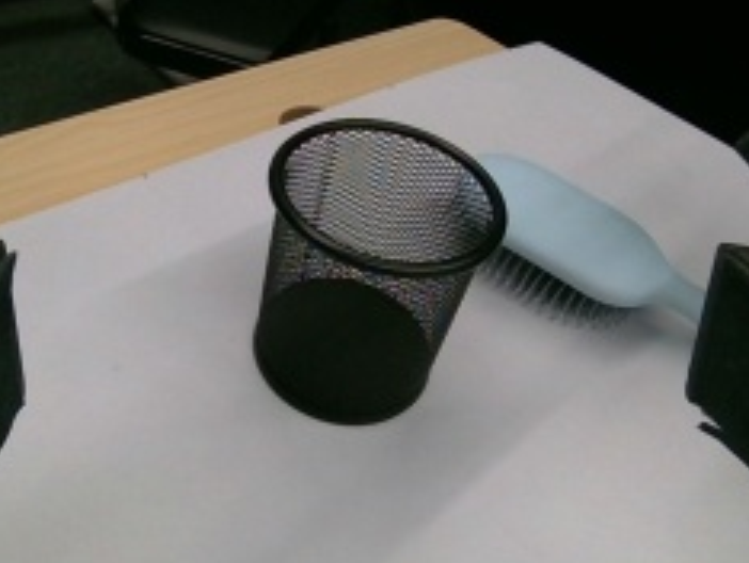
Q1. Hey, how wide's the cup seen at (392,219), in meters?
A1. 0.076 meters.

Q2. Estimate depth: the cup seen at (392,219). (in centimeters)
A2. 30.8 centimeters.

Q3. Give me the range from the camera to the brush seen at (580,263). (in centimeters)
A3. 33.9 centimeters.

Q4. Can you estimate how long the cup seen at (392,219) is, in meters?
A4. 0.127 meters.

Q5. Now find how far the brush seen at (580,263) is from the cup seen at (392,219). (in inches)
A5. 4.1 inches.

